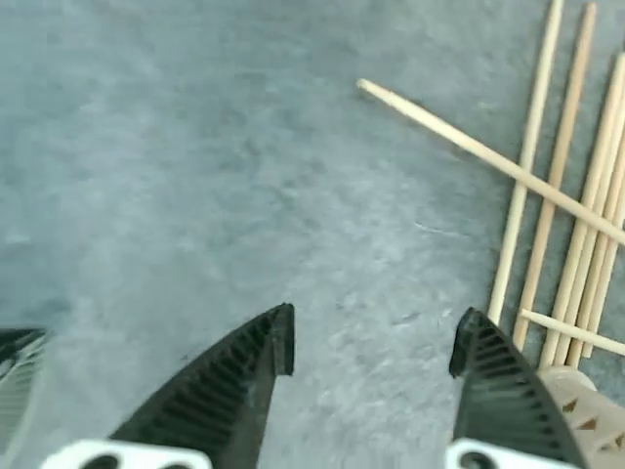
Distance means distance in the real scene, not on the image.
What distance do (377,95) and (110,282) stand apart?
16.1cm

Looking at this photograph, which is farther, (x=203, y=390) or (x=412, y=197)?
(x=412, y=197)

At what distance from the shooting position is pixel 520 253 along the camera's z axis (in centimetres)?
22.8

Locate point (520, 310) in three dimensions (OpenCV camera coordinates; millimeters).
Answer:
(100, 38, 225)

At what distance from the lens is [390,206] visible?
223 millimetres

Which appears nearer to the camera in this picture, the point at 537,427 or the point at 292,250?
the point at 537,427

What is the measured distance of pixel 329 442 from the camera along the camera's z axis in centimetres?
22.2

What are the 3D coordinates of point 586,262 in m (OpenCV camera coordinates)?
(0.134, 0.014, 0.227)

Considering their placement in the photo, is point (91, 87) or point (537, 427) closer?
point (537, 427)

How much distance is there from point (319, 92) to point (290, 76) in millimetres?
16

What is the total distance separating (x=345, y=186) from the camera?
222mm

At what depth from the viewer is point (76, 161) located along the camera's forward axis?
0.702 ft

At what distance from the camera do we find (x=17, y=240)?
8.37 inches

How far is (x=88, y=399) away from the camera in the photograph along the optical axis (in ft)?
0.706

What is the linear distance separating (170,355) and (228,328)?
0.031 metres

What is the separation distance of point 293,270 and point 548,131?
149 mm

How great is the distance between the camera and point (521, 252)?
0.746 ft

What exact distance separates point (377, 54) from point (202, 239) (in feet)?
0.419

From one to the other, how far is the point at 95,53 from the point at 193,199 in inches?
3.34

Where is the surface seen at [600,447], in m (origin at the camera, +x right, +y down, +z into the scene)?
(0.102, 0.079, 0.163)

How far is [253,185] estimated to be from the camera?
0.219m
